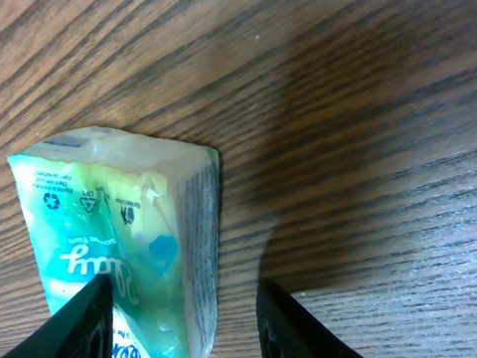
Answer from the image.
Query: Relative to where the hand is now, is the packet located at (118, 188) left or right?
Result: Easy: left.
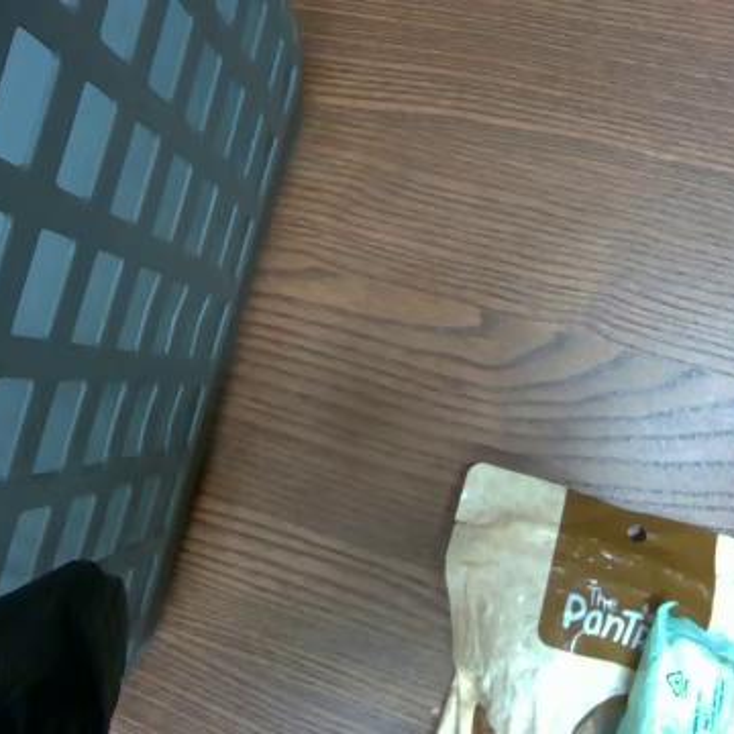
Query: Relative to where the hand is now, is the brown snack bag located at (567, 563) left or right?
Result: Easy: right.
